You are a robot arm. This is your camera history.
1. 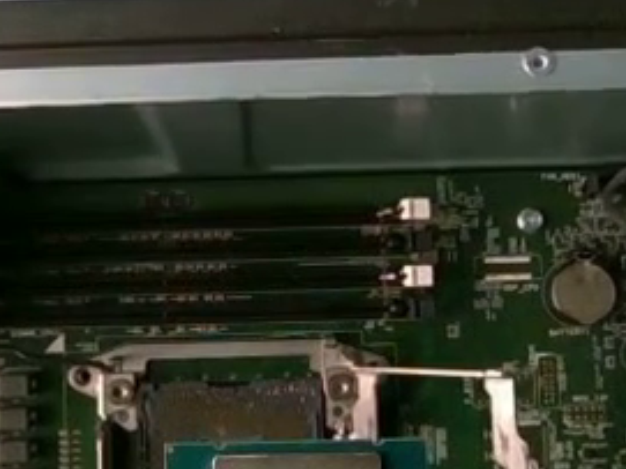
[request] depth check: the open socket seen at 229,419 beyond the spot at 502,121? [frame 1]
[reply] Yes.
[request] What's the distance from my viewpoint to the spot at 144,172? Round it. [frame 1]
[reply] 0.29 m.
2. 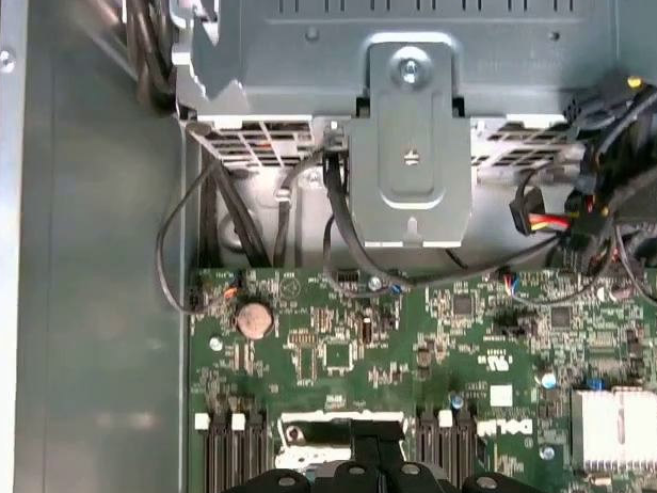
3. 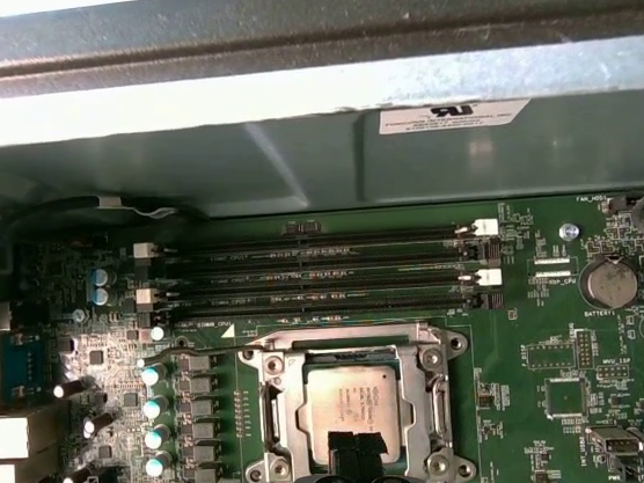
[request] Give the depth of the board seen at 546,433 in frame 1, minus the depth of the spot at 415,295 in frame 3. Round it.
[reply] 0.10 m.
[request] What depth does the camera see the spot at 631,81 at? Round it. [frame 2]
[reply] 0.16 m.
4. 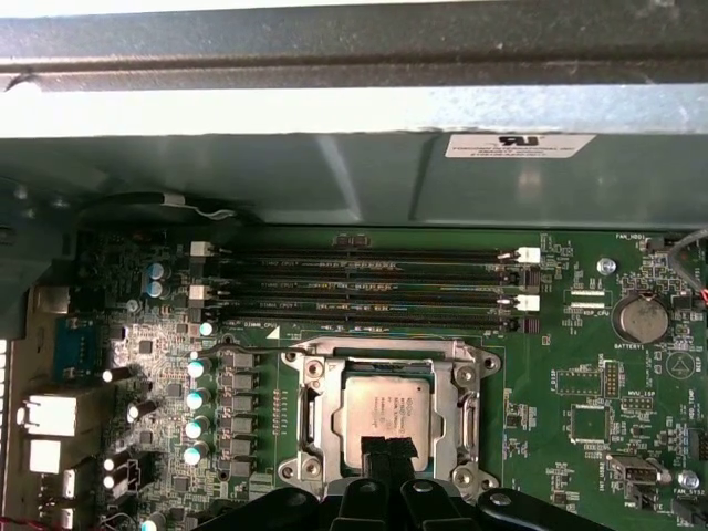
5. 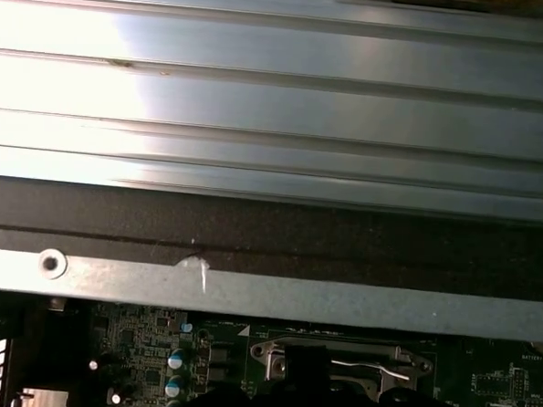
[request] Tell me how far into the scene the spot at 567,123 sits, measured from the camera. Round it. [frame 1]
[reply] 0.24 m.
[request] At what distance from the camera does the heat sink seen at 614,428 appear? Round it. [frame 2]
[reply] 0.23 m.
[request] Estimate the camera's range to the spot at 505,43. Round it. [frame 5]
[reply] 0.24 m.
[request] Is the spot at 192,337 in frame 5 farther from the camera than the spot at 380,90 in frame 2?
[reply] Yes.
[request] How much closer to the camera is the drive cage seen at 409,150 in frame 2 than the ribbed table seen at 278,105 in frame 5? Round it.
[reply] 0.07 m.
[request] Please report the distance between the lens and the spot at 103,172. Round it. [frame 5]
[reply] 0.24 m.
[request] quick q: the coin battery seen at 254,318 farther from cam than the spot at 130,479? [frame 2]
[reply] Yes.
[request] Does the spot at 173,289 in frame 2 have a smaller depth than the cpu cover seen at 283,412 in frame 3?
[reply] No.
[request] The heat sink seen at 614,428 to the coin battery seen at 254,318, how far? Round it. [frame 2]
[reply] 0.21 m.
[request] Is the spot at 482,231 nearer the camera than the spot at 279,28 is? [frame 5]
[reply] Yes.
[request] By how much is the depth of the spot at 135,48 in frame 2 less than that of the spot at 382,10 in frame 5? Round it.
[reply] 0.08 m.
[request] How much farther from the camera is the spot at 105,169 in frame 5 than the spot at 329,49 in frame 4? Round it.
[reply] 0.18 m.
